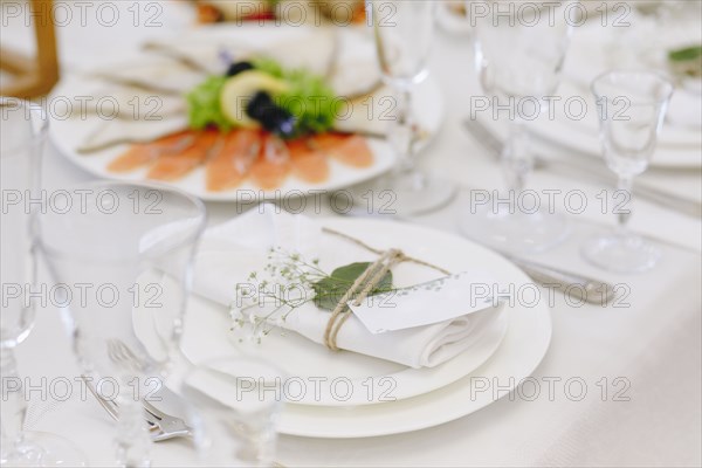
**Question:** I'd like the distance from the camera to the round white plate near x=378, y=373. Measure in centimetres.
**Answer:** I'd say 93.6 centimetres.

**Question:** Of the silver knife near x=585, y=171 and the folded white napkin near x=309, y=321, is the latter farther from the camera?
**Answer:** no

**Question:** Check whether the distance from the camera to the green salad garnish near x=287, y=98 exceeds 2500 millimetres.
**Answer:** no

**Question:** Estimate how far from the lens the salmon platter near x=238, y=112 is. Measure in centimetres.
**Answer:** 124.1 centimetres or so.

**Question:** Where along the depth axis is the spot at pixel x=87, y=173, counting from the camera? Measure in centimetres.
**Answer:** It's about 121.3 centimetres away.

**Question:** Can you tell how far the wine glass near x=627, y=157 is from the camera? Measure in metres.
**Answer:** Around 1.068 metres.

